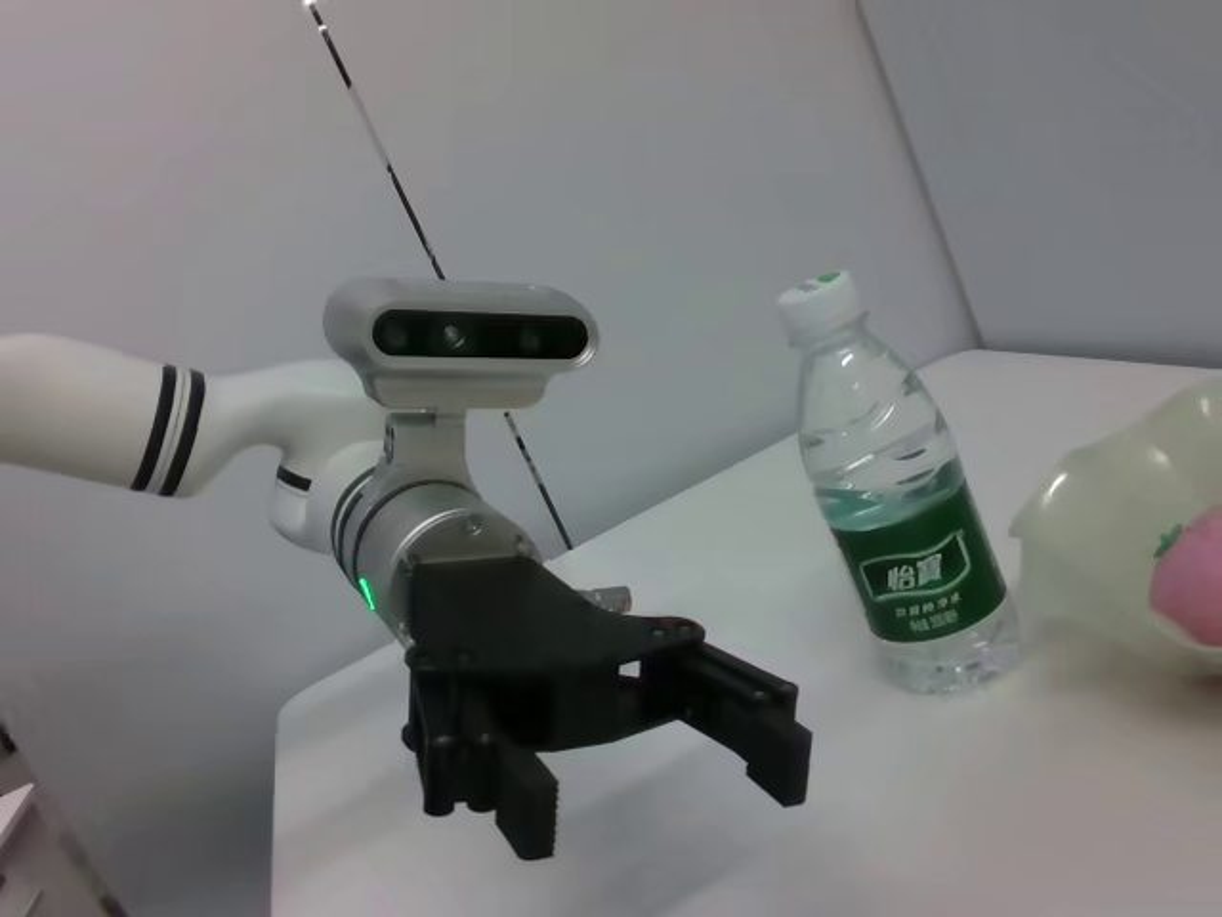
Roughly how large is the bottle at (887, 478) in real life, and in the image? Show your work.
True span ≈ 18.0 cm
Edge pixels: (815, 280), (964, 687)
Span in pixels = √((964 - 815)² + (687 - 280)²) = 433 px
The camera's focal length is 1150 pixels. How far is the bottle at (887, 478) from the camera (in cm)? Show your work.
Distance from the camera = focal length · true span / span in pixels = 1150 · 18.0 / 433 = 47.8 cm
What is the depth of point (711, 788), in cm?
48.8
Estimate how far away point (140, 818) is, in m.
0.830
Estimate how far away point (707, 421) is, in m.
0.914
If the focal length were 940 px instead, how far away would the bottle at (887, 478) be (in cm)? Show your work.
Distance from the camera = focal length · true span / span in pixels = 940 · 18.0 / 433 = 39.1 cm
